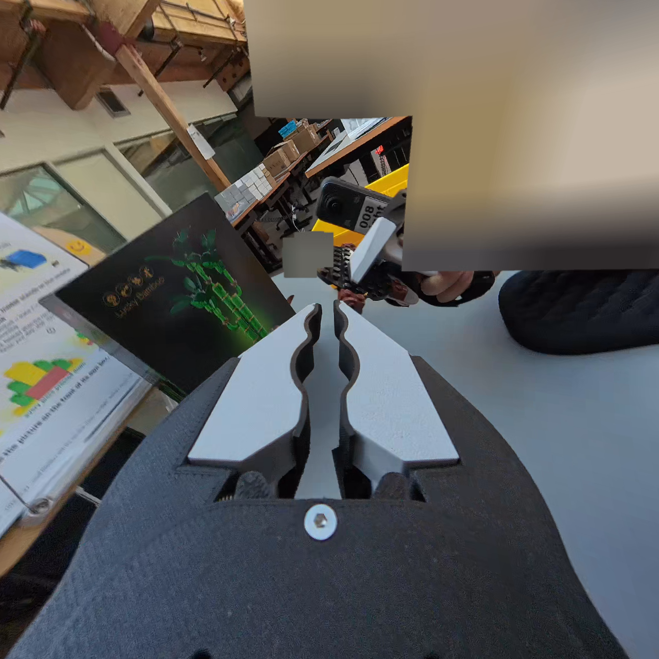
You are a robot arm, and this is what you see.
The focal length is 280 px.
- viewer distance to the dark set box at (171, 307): 28.3 cm
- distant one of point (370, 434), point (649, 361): point (649, 361)
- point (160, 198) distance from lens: 452.2 cm
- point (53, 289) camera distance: 31.6 cm
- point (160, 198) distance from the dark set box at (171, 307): 541.2 cm
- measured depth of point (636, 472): 17.7 cm
